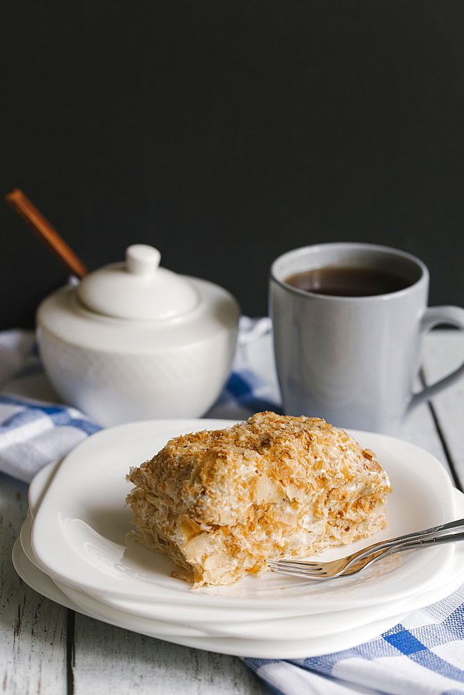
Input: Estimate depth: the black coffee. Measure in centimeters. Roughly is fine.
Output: Along the camera's viewing axis, the black coffee is 64 cm out.
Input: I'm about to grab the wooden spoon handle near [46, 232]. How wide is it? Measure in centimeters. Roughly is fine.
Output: The width of the wooden spoon handle near [46, 232] is 1 cm.
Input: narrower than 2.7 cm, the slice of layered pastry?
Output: No
